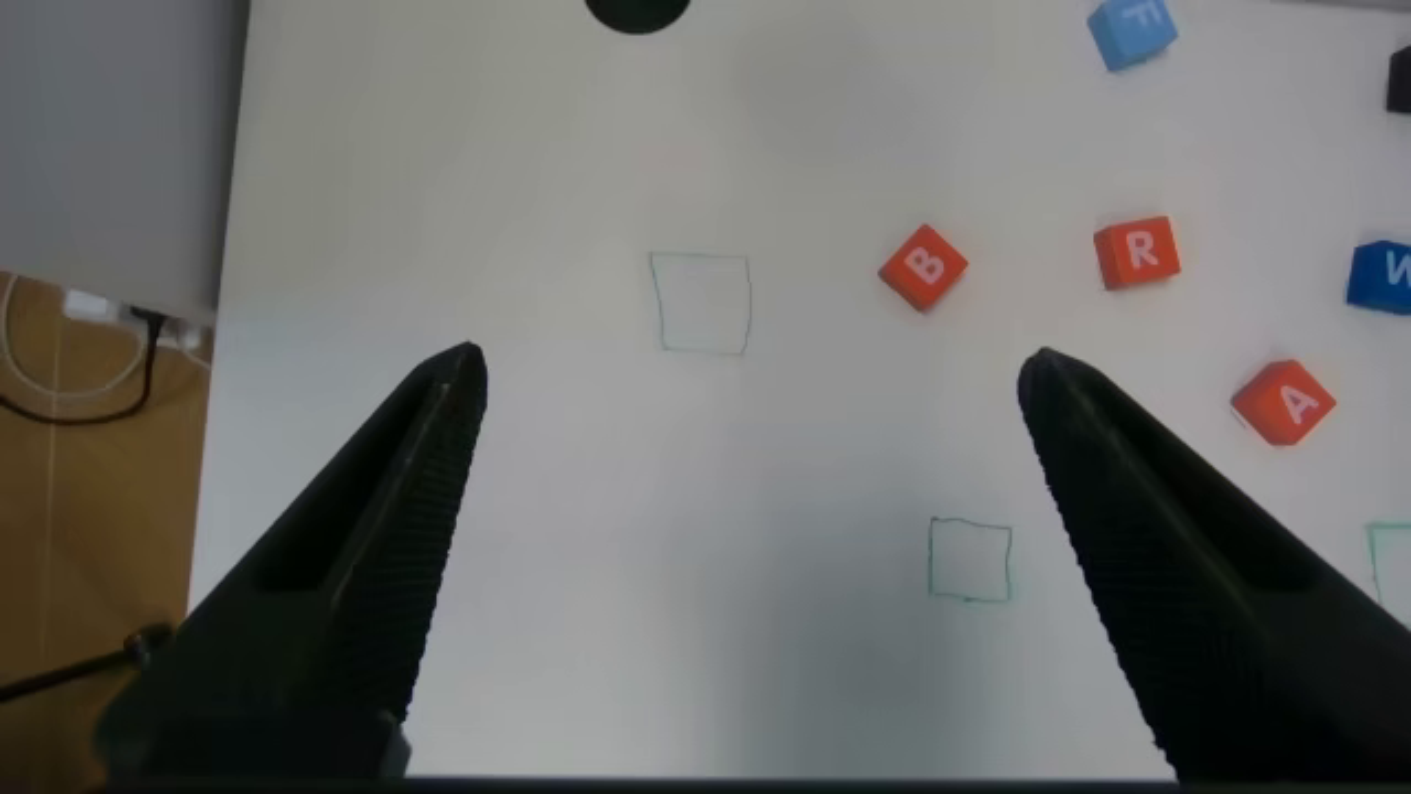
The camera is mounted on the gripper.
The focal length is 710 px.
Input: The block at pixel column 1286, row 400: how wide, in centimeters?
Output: 3.5 cm.
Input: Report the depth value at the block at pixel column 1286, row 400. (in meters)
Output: 0.337 m.
